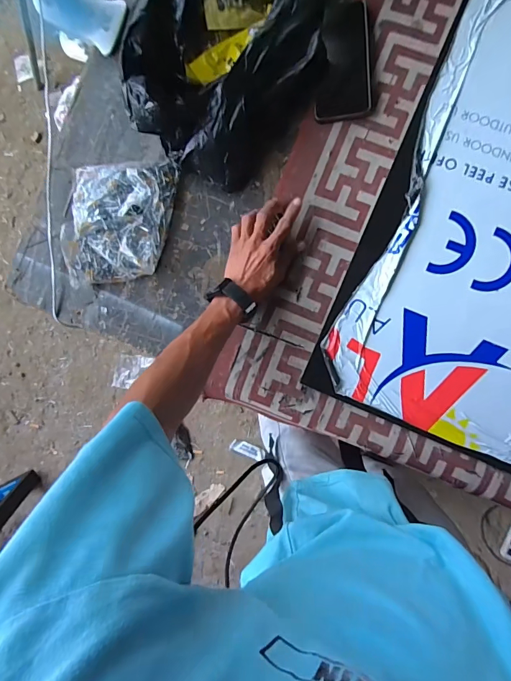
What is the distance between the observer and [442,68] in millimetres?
531

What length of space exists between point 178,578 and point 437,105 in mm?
637

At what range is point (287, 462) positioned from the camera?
0.590 meters

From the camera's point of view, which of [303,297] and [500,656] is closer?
[500,656]

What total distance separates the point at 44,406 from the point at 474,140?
1.489 meters

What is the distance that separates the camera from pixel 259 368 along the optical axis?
55.9cm

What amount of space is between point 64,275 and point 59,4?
38.9 centimetres

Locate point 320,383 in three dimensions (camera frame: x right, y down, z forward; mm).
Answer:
(93, 62, 545)

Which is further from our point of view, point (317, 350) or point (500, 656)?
point (317, 350)

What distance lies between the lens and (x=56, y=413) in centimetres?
140.8

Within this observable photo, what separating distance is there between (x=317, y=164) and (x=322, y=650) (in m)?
0.551

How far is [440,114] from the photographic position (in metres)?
0.530

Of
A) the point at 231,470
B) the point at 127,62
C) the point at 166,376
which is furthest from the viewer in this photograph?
the point at 231,470

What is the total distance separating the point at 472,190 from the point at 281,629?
559mm

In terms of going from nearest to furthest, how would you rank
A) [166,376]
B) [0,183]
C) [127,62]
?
[166,376], [127,62], [0,183]

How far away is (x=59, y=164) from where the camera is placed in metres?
0.595

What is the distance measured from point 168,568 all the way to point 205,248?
0.450 metres

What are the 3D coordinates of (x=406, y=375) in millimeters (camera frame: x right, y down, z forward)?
(209, 49, 526)

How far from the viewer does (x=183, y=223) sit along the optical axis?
584 millimetres

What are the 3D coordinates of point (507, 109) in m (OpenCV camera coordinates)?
(0.344, -0.315, 0.519)

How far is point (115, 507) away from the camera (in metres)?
0.219

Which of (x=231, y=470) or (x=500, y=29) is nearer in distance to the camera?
(x=500, y=29)

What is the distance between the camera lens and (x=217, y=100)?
1.630ft
